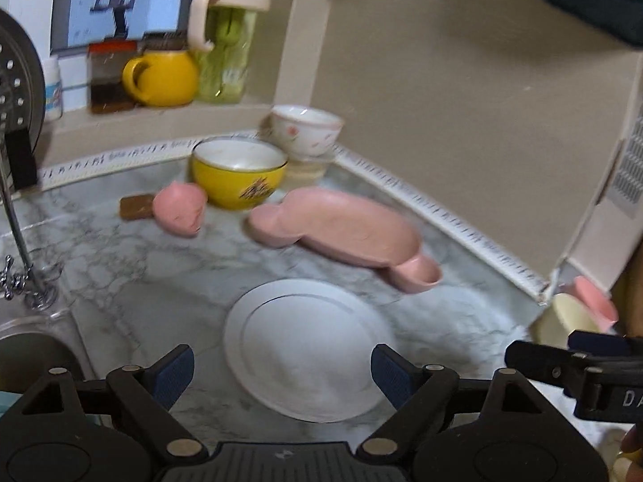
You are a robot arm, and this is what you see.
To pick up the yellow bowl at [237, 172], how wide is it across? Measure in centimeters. About 11.9 cm
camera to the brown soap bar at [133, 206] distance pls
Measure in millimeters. About 397 mm
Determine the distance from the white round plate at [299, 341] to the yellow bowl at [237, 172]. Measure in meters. About 0.211 m
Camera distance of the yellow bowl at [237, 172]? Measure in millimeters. About 382 mm
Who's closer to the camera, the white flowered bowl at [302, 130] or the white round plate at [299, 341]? The white round plate
